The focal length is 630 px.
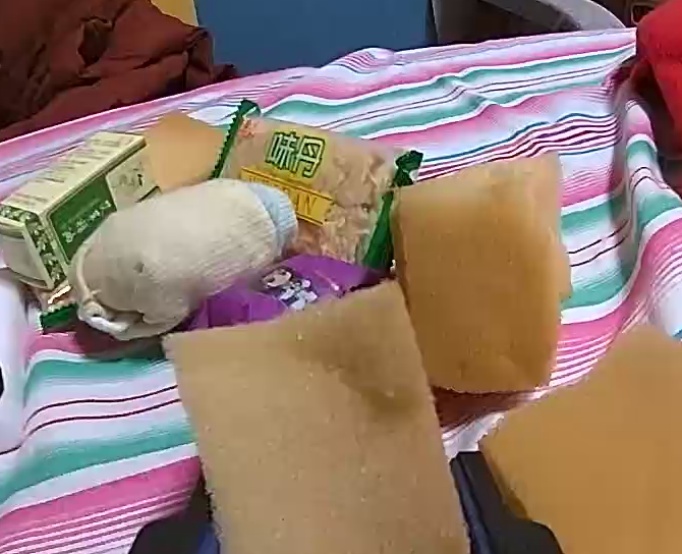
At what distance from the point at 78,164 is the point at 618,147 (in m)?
0.26

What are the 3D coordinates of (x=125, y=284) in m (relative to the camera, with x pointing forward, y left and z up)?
(0.193, 0.069, -0.002)

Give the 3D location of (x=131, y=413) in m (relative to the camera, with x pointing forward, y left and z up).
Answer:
(0.191, 0.067, -0.044)

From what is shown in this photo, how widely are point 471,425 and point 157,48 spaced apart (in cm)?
68.6

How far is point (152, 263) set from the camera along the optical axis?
0.19 meters

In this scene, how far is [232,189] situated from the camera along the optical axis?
0.21 m

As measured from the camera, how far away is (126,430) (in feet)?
0.61

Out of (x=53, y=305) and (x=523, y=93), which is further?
(x=523, y=93)

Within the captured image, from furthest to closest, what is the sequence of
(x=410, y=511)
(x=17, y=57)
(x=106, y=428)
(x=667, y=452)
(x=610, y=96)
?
1. (x=17, y=57)
2. (x=610, y=96)
3. (x=106, y=428)
4. (x=667, y=452)
5. (x=410, y=511)

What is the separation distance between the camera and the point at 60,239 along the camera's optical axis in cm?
22.1

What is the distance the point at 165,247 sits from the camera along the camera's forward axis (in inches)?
7.51

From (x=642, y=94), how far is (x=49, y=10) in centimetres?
71.7

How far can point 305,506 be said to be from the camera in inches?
3.40

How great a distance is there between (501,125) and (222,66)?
1.711 ft

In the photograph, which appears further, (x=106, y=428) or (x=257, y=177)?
(x=257, y=177)

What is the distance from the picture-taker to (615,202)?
26.4cm

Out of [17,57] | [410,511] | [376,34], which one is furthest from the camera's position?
[376,34]

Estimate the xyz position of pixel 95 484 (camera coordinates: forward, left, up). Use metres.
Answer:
(0.168, 0.073, -0.060)

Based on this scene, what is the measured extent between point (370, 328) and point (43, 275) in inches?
6.80

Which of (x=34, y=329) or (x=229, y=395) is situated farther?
(x=34, y=329)

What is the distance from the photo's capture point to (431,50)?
1.534ft

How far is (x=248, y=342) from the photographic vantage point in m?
0.10

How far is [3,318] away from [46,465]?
68 mm
